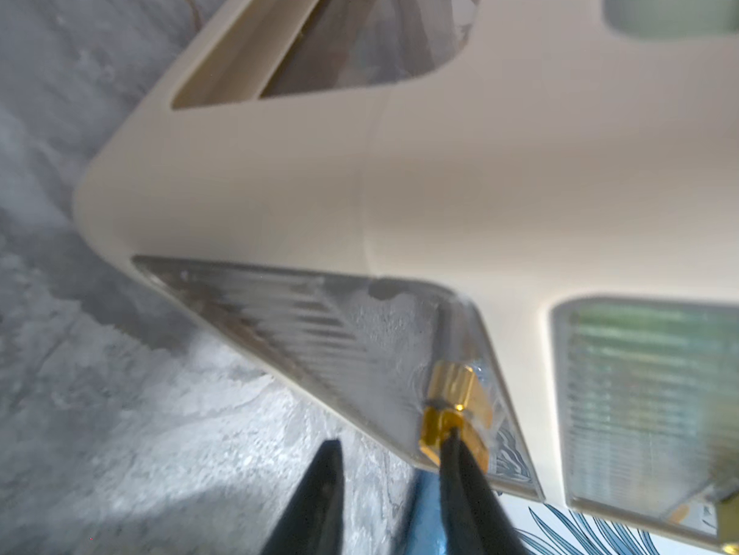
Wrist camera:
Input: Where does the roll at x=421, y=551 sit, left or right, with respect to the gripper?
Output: right
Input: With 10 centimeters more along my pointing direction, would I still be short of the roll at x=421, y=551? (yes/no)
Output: No
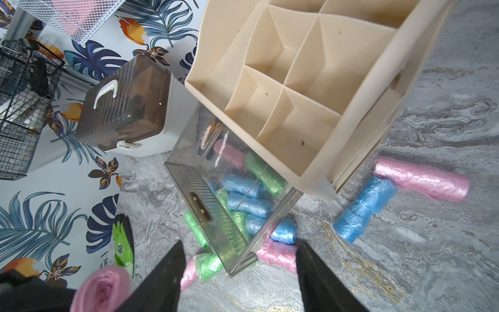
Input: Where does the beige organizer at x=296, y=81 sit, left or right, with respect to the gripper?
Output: right
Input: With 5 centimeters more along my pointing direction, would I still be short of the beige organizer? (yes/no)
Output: Yes
